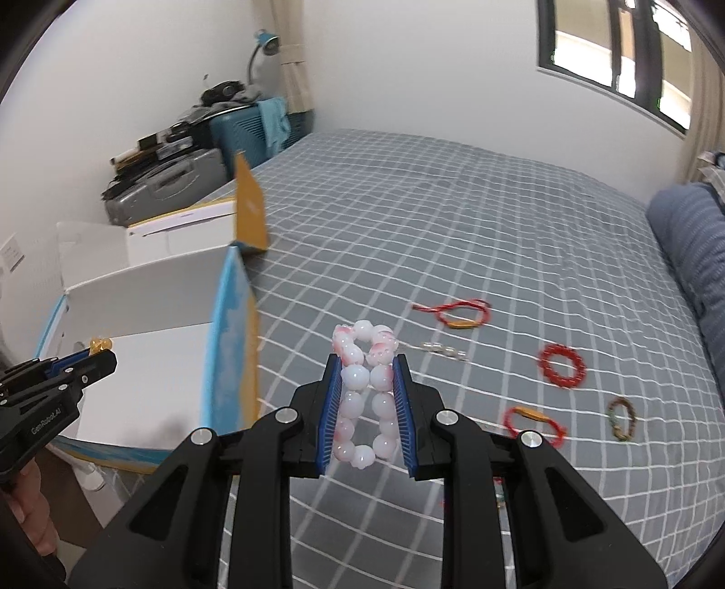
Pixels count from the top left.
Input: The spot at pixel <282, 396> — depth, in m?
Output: Close to 0.28 metres.
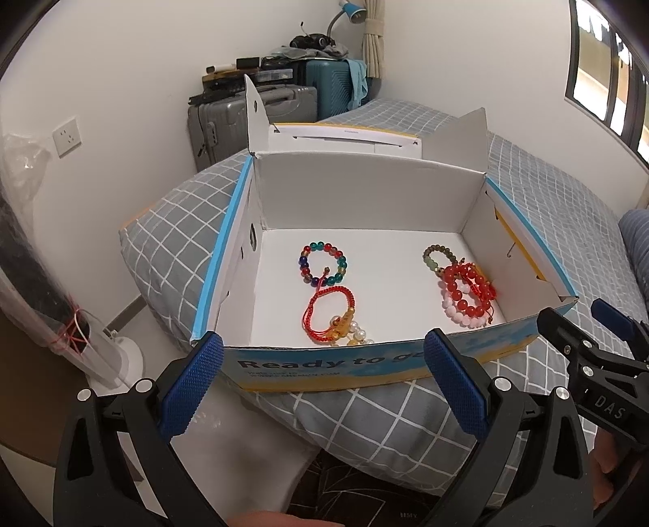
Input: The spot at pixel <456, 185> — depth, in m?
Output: Close to 0.31 metres.
